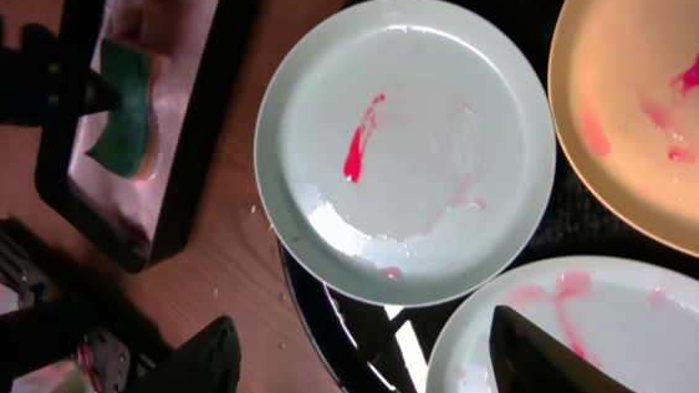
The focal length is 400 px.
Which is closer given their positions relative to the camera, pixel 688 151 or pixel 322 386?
pixel 688 151

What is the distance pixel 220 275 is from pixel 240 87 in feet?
0.532

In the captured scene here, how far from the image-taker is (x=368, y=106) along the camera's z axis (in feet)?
0.860

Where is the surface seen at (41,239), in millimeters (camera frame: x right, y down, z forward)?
(-376, 52, 492)

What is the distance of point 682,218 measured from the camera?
196mm

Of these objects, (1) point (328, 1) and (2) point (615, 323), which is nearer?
(2) point (615, 323)

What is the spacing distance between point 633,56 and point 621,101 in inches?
0.85

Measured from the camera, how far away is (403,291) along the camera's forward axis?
25.7 cm

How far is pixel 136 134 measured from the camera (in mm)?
370

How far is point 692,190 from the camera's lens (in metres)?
0.194

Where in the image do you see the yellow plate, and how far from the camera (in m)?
[668,98], 0.193 m

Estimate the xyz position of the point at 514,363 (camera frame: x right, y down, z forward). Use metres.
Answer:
(0.034, 0.034, 0.081)

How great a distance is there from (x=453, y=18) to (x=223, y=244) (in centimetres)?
25.4

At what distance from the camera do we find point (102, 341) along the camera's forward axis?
1.317ft

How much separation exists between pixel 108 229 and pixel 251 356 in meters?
0.201

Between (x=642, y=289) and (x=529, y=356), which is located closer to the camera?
(x=529, y=356)

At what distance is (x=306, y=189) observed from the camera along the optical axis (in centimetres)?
28.6

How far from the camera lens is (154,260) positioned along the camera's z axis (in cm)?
34.8
